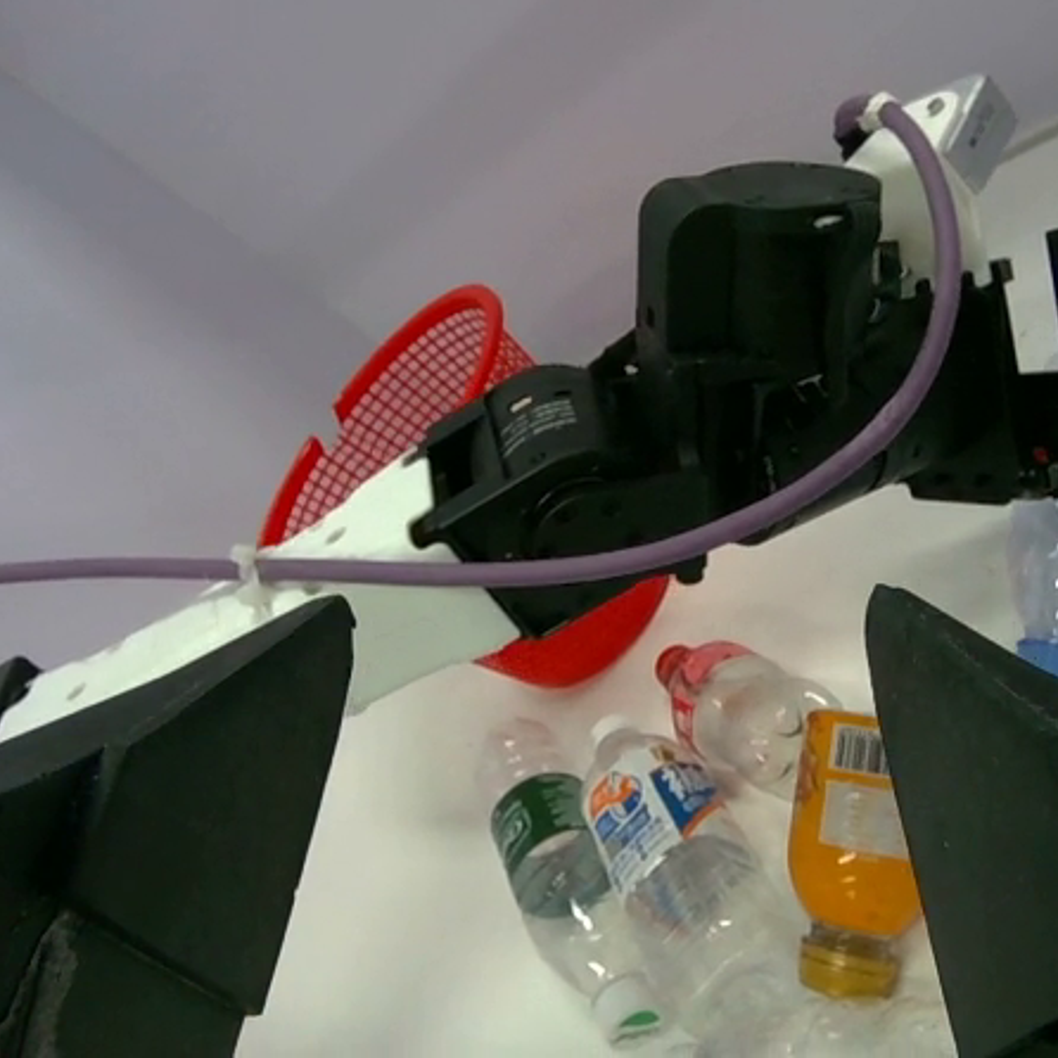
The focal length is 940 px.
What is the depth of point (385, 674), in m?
0.304
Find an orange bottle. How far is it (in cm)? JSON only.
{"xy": [850, 862], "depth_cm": 38.8}
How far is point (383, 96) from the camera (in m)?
0.817
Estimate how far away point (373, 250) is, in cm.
97.4
